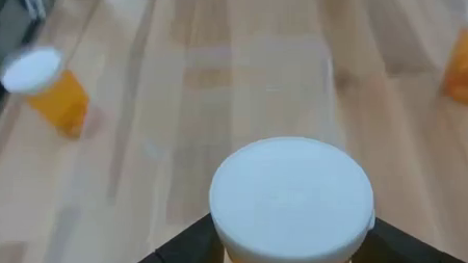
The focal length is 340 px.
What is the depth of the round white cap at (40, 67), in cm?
23.5
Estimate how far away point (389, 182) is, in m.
0.227
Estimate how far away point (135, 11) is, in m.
0.386
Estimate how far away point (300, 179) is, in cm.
9.2
